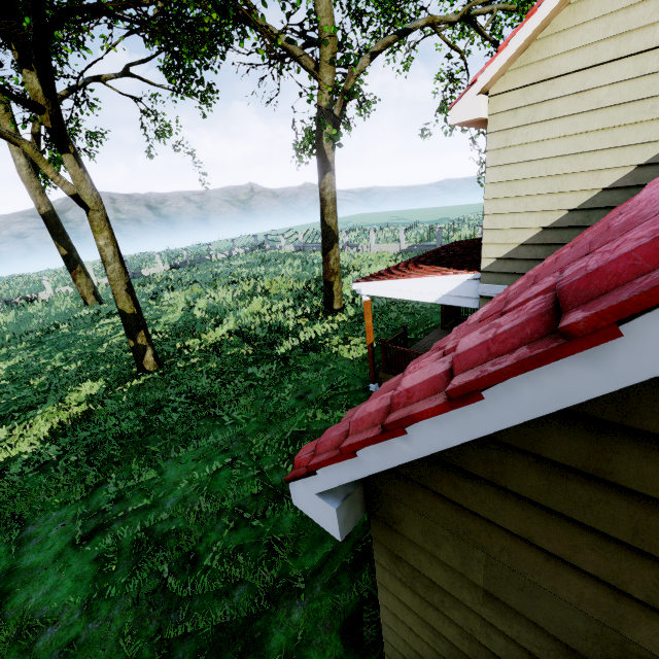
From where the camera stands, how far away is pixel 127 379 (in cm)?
1216

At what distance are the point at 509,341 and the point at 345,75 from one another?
64.0 feet

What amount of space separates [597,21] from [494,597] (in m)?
6.29

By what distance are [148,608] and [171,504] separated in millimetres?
1898

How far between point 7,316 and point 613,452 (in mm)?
32953

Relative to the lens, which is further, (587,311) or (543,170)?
(543,170)

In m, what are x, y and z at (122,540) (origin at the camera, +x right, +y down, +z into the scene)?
(-3.74, 3.80, 5.95)

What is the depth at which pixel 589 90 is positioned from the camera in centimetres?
438

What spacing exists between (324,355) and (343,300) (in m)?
6.05

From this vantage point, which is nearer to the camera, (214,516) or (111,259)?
(214,516)

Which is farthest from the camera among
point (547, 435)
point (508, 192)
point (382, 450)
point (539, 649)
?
point (508, 192)

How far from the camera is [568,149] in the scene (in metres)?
4.71

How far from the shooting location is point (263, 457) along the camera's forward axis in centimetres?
746

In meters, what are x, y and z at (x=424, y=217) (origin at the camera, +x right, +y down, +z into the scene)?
(18.38, -21.56, 63.59)

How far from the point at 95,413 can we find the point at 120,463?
10.2 ft

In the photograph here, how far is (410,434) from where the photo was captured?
4.58 ft

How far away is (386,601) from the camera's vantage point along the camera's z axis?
262cm

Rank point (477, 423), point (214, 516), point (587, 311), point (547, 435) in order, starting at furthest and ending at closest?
1. point (214, 516)
2. point (547, 435)
3. point (477, 423)
4. point (587, 311)

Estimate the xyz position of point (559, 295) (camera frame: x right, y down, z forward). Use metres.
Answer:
(0.67, -0.10, 0.96)

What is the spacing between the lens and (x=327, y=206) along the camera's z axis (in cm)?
1397

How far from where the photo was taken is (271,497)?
21.0ft

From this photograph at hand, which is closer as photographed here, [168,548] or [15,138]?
[168,548]

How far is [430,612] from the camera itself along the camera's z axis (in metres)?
2.25
